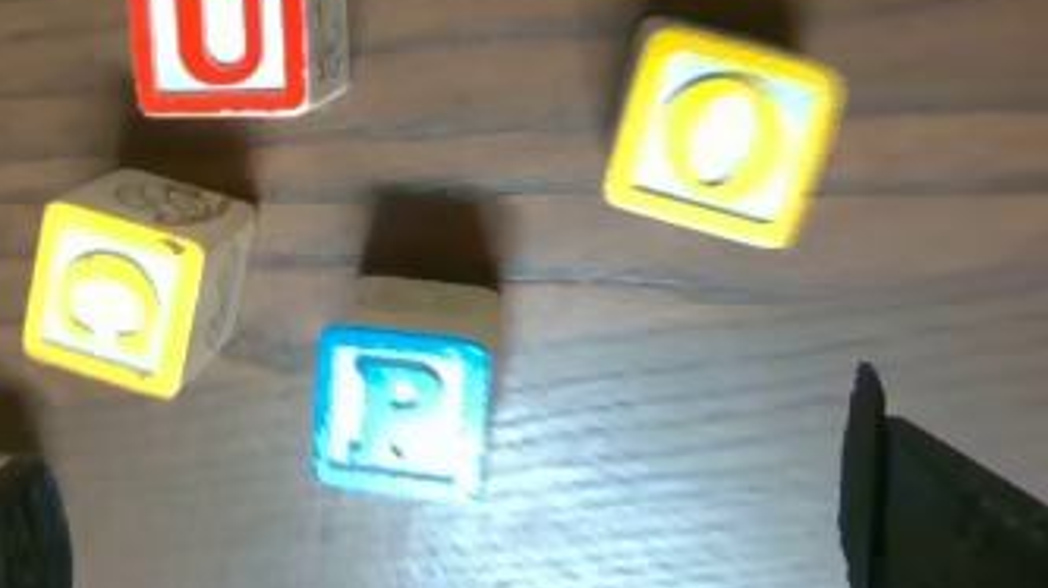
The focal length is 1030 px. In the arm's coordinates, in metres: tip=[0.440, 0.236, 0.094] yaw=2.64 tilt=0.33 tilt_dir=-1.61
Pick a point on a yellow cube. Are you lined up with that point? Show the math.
Yellow cube: pixel (731, 108)
Spot straight below the gripper: (524, 272)
Offset right in the picture ≈ 0.034 m
Offset up in the picture ≈ 0.034 m
Picture right, in the arm's axes = (cos(yaw), sin(yaw)) = (cos(2.64), sin(2.64)) = (-0.877, 0.481)
Picture up, in the arm's axes = (-sin(yaw), cos(yaw)) = (-0.481, -0.877)
Move = offset right × picture right + offset up × picture up = 0.034 × (-0.877, 0.481) + 0.034 × (-0.481, -0.877) = (-0.046, -0.013) m
Goal = tip + move = (0.440, 0.236) + (-0.046, -0.013) = (0.394, 0.223) m
Length of the move = √((-0.046)² + (-0.013)²) = 0.048 m
Lined up (within 0.02 m)? 0.048 ≥ 0.02, so no
